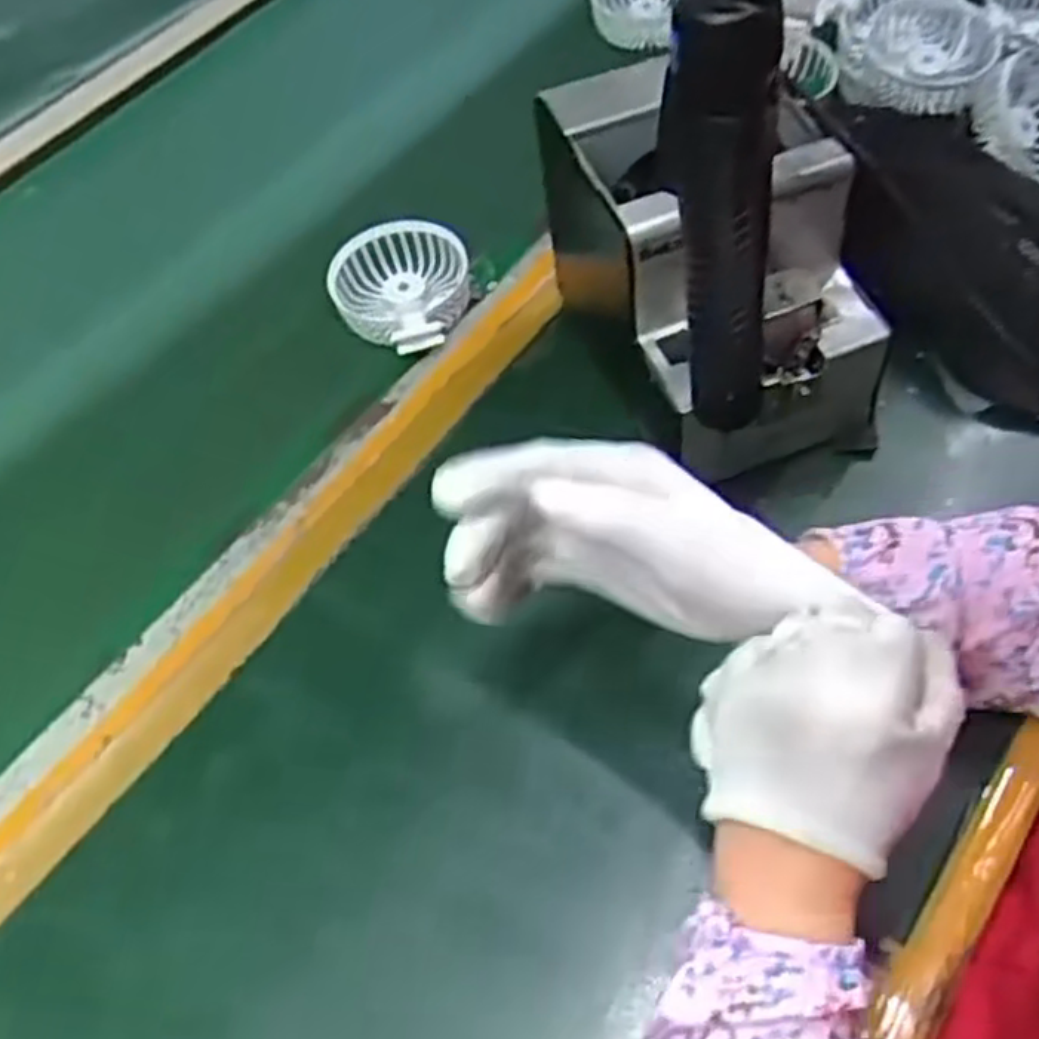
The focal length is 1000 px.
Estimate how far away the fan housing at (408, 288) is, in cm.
65.3
